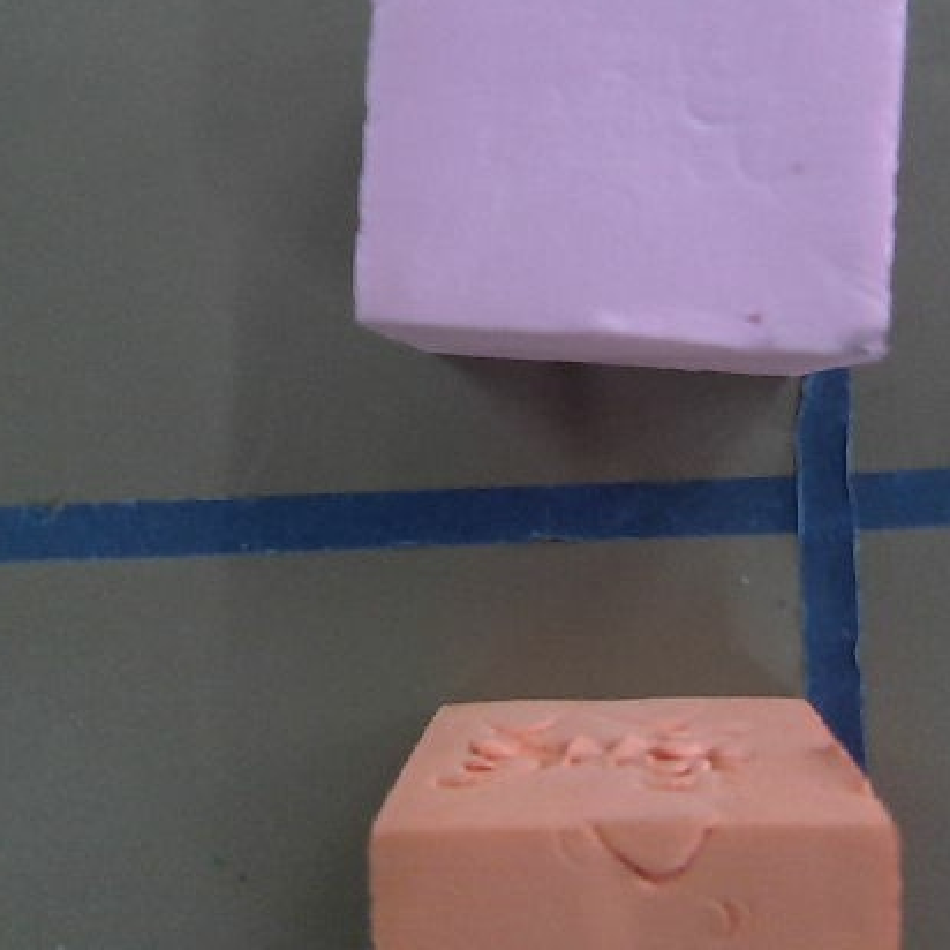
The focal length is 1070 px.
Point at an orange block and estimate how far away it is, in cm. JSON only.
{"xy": [547, 824], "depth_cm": 12.2}
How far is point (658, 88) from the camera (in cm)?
12.6
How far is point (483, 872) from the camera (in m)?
0.12
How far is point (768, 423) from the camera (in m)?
0.18
